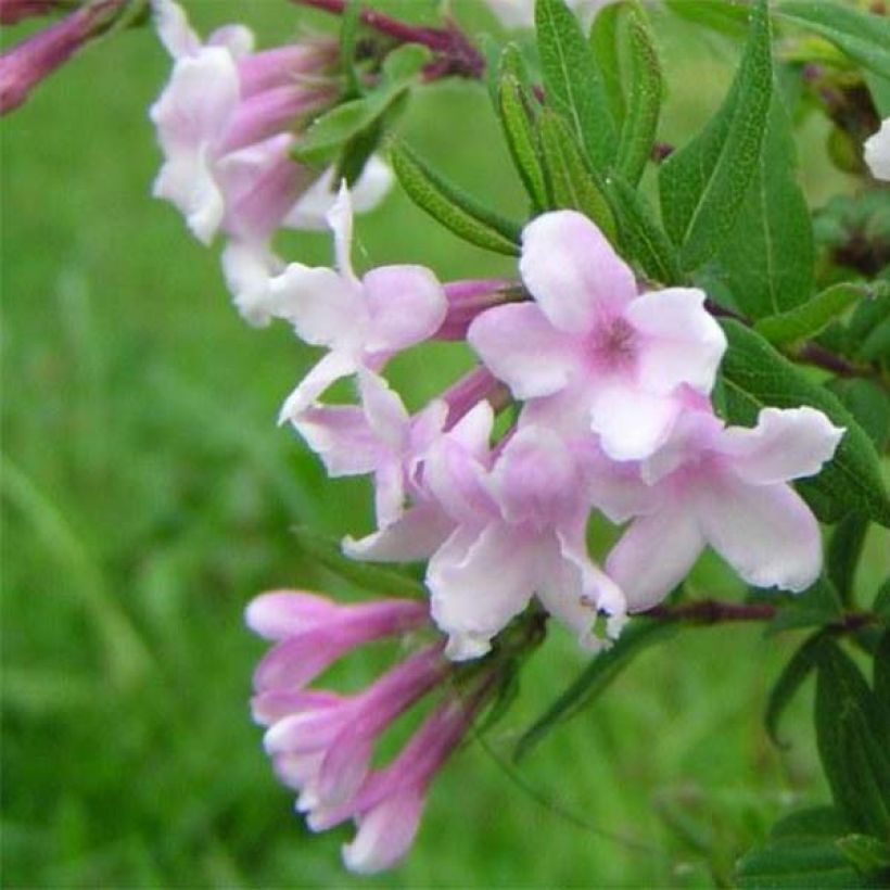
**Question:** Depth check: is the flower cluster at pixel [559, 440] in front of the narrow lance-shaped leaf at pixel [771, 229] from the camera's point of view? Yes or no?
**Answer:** Yes.

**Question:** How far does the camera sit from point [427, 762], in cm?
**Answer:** Approximately 24.6 centimetres.

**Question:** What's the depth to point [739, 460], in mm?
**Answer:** Approximately 193 millimetres.

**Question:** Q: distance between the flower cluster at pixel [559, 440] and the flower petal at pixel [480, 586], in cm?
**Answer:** Approximately 1.2 centimetres.

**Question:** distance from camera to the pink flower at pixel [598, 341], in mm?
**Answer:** Approximately 194 millimetres.

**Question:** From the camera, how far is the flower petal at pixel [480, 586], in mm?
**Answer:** Approximately 198 millimetres.

